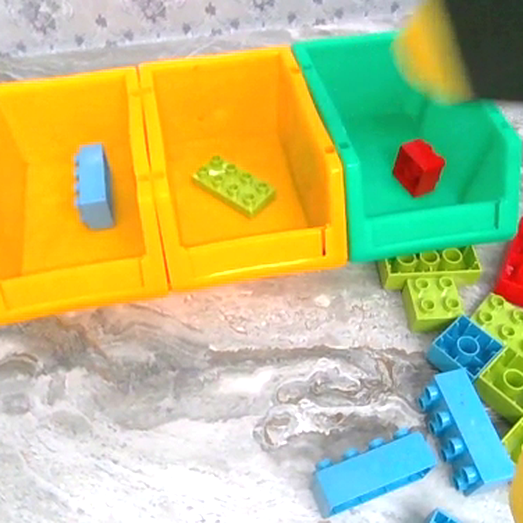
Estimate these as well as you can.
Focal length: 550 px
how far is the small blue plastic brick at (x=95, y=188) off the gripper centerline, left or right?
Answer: Left: 10.6 cm.
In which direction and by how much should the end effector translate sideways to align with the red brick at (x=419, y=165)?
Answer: Right: 13.7 cm.
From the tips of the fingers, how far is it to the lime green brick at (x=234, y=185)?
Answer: 35.3 cm.
